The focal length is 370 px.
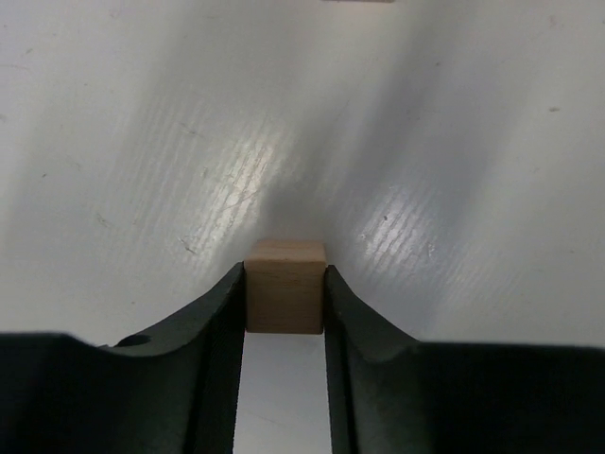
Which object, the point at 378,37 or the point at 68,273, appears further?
the point at 68,273

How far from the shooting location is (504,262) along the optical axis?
0.523 feet

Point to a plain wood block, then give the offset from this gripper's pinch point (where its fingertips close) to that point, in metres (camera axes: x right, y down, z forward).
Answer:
(285, 301), offset (0.000, 0.008, -0.019)

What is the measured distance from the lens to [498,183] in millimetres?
153

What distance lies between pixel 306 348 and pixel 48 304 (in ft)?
0.40

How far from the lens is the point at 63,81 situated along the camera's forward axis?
5.94 inches

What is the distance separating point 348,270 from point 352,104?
2.75 inches

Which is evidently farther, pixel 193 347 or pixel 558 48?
pixel 558 48

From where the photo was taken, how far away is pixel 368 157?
15.3cm

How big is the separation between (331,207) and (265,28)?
0.248 ft

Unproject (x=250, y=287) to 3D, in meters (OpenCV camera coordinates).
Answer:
(-0.018, 0.020, 0.130)

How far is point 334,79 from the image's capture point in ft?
0.48

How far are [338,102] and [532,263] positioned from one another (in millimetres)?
108

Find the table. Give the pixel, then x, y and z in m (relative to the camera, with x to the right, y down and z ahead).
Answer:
(142, 142), at (-0.067, -0.037, 0.155)

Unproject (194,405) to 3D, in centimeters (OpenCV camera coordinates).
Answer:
(-2.2, 3.7, 7.6)

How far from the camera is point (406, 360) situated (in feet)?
0.13

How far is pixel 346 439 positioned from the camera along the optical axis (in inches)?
3.08

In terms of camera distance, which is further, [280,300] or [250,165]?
[250,165]

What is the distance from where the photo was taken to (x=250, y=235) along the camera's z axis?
16.1 centimetres
